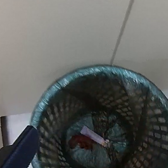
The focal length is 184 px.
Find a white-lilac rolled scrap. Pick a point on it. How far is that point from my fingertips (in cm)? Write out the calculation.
Where the fingertips would meet: at (111, 125), depth ≈ 13.1 cm
White-lilac rolled scrap: at (95, 137), depth ≈ 52.6 cm
Forward = object depth − fingertip depth = 52.6 − 13.1 = 39.5 cm
Right of the fingertips ≈ -4.7 cm
Down from the fingertips ≈ 14.2 cm
Distance = √(forward² + right² + down²) = √(39.5² + (-4.7)² + 14.2²) = 42.2 cm
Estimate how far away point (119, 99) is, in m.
0.428
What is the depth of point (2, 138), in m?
0.699
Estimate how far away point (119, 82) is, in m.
0.369
